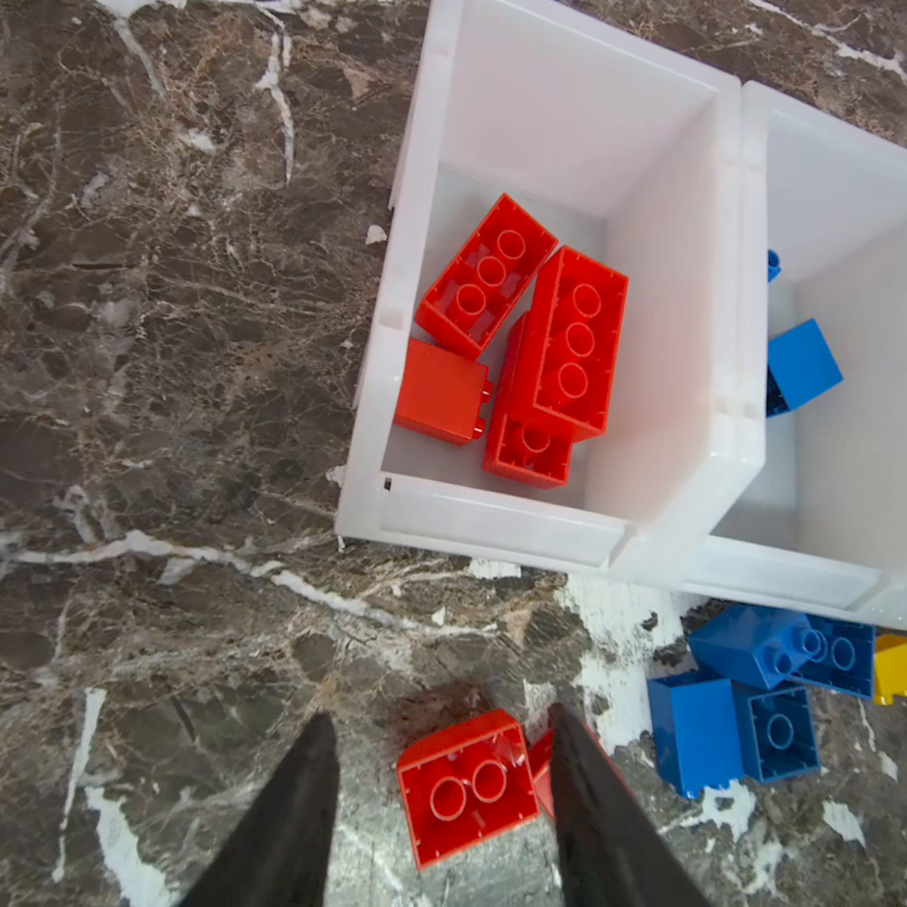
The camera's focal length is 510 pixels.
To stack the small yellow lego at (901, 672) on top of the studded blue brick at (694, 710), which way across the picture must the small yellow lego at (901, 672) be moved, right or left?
Left.
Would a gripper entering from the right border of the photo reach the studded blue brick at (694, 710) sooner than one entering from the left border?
Yes.
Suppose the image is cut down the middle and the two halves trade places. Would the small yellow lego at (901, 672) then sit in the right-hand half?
No.
